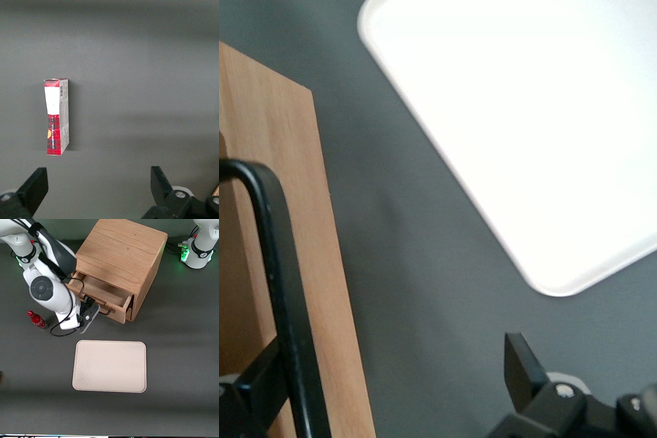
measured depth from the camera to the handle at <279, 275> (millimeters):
120
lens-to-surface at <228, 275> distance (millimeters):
145
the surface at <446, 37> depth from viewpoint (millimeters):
378
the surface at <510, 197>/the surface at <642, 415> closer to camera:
surface at <642, 415>
